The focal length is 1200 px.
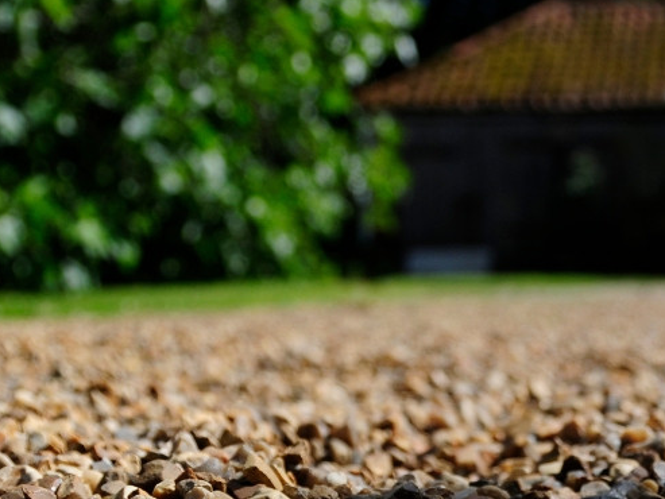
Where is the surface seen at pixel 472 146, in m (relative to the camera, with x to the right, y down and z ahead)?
(2.08, -1.54, 18.02)

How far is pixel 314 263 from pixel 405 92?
220 inches

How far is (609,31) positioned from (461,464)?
1590 centimetres

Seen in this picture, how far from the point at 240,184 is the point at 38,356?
5.81 meters

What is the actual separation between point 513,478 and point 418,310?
17.8 ft

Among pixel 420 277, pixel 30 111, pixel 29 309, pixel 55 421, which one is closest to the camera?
pixel 55 421

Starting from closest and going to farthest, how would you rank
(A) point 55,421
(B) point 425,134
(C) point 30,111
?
1. (A) point 55,421
2. (C) point 30,111
3. (B) point 425,134

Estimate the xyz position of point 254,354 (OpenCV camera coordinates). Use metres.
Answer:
(-0.35, 0.47, 5.33)

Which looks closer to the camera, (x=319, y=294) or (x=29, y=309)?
(x=29, y=309)

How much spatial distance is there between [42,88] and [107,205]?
1.19 metres

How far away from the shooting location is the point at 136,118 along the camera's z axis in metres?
9.65

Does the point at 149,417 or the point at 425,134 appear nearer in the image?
the point at 149,417

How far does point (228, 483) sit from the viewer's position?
101 inches

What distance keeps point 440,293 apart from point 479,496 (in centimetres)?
822

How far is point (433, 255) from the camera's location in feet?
57.1

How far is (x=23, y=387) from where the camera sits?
4065 mm

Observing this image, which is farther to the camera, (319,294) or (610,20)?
(610,20)

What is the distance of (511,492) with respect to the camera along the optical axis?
2.71 meters

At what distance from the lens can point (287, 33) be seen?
34.0 feet

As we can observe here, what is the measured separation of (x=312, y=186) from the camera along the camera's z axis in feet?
37.4

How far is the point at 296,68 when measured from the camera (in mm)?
10553

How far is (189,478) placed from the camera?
2.56m

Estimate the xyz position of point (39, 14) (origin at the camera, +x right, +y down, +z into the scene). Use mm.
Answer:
(-2346, -1890, 9482)
